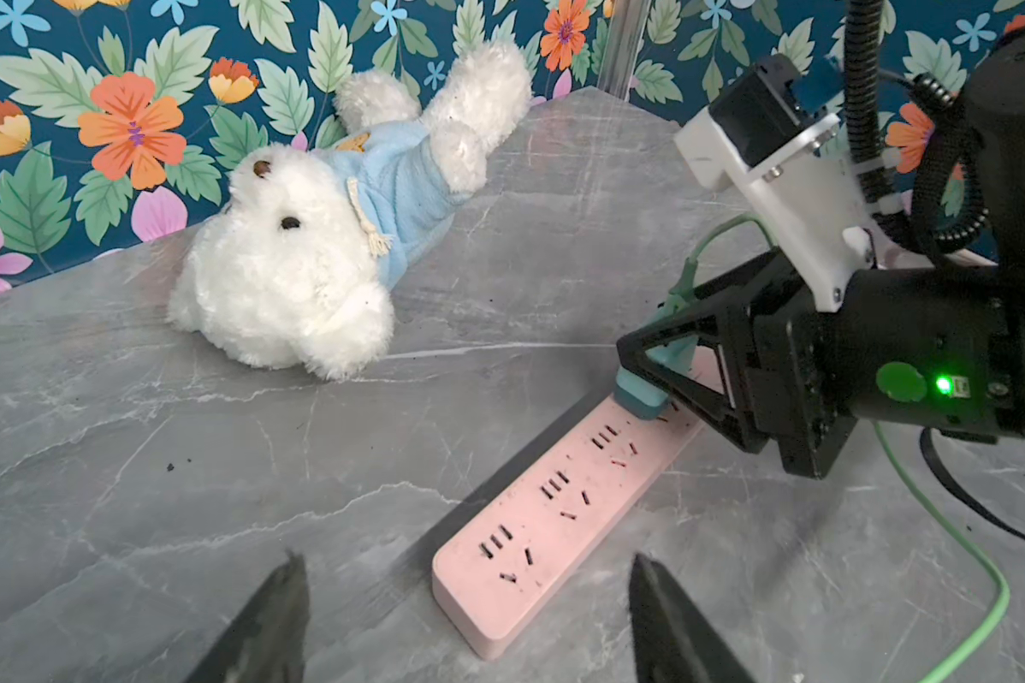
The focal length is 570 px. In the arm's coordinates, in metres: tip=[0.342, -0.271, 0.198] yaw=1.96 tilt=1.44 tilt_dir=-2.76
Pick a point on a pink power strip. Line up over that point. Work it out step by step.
Pink power strip: pixel (508, 559)
Spot straight below the gripper: below the picture
Gap right in the picture ≈ 0.024 m
Gap up in the picture ≈ 0.094 m
Picture right, in the arm's axes = (cos(yaw), sin(yaw)) = (cos(1.96), sin(1.96)) = (-0.379, 0.925)
Picture up, in the arm's axes = (-sin(yaw), cos(yaw)) = (-0.925, -0.379)
Move = gap right × picture right + gap up × picture up = 0.024 × (-0.379, 0.925) + 0.094 × (-0.925, -0.379) = (-0.096, -0.013) m
Goal = tip + move = (0.342, -0.271) + (-0.096, -0.013) = (0.246, -0.284) m
Distance to move = √((-0.096)² + (-0.013)²) = 0.097 m
Lined up before moving (within 0.02 m)? 0.097 ≥ 0.02, so no
